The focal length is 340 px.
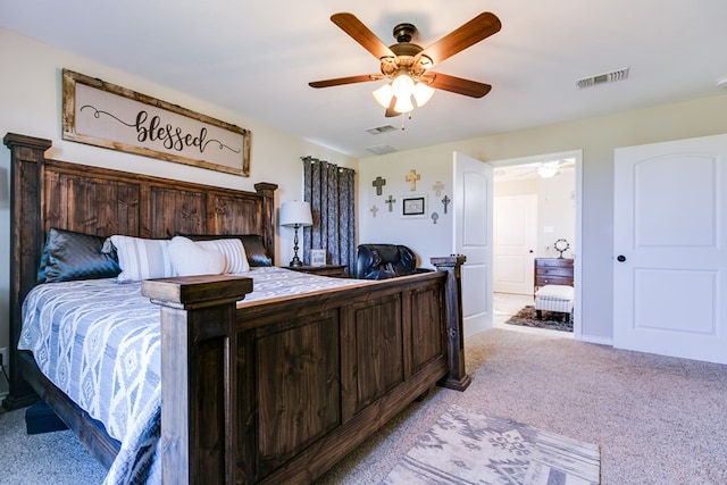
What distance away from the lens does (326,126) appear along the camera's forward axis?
3.78 metres

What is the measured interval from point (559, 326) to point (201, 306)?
4.46 meters

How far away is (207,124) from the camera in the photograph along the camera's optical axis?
3.17 metres

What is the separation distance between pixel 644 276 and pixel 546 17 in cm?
257

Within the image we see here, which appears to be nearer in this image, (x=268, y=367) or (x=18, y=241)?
(x=268, y=367)

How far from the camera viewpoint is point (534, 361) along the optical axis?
292 cm

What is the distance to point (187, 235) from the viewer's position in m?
2.72

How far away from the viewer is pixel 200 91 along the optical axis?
2.94m

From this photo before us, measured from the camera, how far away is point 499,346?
3354 mm

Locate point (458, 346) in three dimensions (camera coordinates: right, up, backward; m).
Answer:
(0.66, -0.73, -2.40)

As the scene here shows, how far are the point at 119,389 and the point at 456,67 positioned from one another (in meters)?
2.69

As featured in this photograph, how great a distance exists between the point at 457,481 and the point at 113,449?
1.30m

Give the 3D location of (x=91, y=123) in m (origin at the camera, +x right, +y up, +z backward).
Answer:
(-1.95, 0.85, -2.46)

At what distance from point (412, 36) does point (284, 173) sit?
2283 mm

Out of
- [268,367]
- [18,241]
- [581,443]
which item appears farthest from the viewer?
[18,241]

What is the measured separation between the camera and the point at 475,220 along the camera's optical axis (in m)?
3.88

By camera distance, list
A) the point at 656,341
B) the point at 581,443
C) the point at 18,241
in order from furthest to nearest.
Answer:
the point at 656,341, the point at 18,241, the point at 581,443

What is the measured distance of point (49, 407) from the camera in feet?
5.84

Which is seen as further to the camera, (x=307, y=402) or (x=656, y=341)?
(x=656, y=341)

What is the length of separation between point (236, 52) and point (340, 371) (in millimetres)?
2187

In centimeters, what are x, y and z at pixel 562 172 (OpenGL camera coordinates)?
(370, 131, -638)

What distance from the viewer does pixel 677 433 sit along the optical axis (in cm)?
180
